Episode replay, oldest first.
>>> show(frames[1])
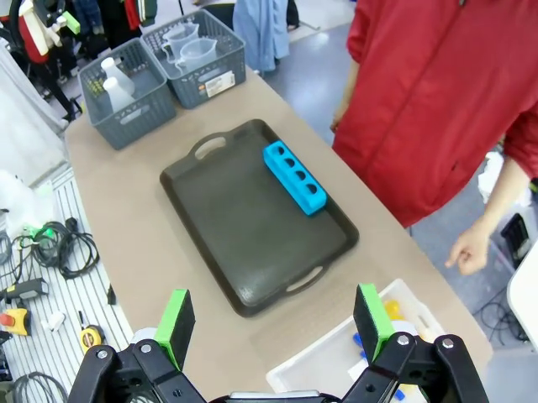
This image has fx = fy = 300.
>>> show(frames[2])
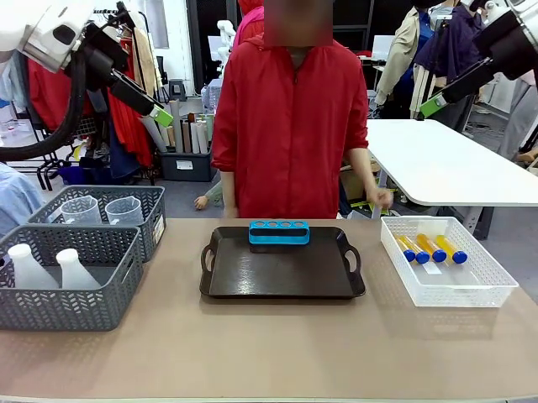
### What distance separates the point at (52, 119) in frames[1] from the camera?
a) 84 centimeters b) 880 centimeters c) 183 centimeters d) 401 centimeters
c)

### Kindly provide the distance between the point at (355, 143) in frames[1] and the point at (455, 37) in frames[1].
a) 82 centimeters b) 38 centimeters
b)

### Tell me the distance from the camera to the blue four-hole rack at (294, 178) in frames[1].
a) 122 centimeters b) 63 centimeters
b)

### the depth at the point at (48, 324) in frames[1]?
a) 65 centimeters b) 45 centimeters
a)

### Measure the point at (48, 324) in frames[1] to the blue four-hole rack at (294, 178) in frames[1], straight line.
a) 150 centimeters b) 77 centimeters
b)

